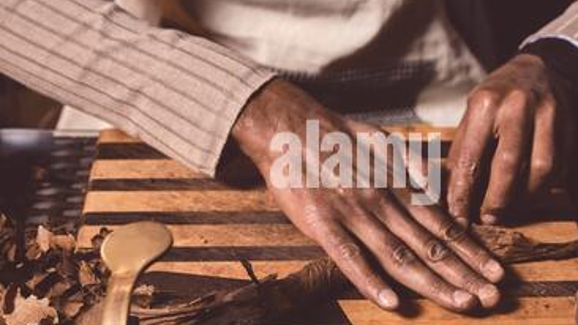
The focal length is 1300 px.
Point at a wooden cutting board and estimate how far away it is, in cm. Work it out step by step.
Position in the image: (283, 246)
Opposite edges: (89, 190), (572, 313)
Size in pixels = sqrt((572 - 89)^2 + (313 - 190)^2) = 498 px
Real size: about 29.0 cm
Depth = focal length * real size / size in pixels = 1300 * 29.0 / 498 = 75.7 cm
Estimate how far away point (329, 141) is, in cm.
77.6
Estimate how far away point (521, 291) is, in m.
0.72
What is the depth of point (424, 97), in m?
0.98
